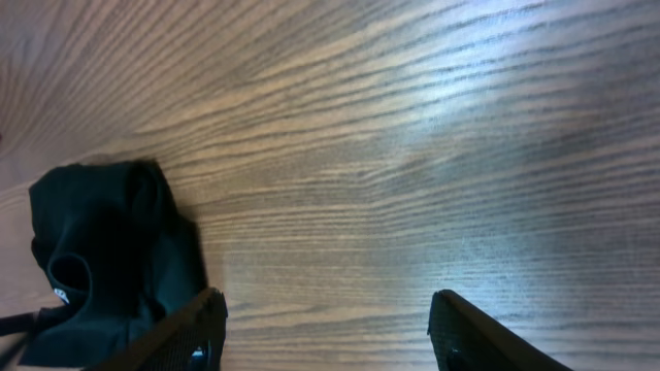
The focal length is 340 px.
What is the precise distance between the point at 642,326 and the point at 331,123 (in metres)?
0.177

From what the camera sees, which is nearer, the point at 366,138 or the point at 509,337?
the point at 509,337

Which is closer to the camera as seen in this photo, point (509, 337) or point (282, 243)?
point (509, 337)

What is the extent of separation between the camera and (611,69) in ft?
0.425

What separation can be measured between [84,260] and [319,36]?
0.806ft

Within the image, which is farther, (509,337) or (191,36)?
(191,36)

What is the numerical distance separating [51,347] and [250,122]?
10.07 inches

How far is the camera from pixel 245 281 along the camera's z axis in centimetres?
27.2

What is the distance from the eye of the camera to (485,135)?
158 millimetres

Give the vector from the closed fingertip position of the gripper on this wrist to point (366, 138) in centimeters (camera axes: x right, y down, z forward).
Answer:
(2.2, -6.0, 9.1)

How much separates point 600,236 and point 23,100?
517 mm

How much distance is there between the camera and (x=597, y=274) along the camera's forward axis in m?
0.152

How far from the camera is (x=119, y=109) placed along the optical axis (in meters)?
0.287

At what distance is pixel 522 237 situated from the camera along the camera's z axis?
0.534ft

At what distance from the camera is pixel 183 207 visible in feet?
0.930

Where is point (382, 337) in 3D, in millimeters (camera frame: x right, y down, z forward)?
(37, 102, 222)

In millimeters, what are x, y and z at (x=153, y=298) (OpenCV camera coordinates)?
(-155, 102, 296)

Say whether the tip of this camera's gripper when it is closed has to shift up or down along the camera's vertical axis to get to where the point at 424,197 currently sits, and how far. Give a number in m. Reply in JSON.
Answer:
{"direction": "up", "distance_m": 0.028}

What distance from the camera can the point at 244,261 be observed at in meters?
0.266

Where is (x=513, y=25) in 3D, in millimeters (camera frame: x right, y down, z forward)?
(79, -67, 140)

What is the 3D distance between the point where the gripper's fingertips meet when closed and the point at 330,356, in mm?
183

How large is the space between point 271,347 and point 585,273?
9.13 inches

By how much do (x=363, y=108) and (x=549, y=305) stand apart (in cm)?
13.8

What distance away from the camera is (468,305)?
0.258 feet

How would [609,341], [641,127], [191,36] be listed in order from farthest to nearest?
1. [191,36]
2. [609,341]
3. [641,127]

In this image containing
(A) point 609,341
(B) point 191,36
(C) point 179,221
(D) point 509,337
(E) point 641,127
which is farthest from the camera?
(C) point 179,221

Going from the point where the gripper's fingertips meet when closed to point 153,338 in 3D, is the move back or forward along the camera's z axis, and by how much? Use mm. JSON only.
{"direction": "back", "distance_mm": 31}
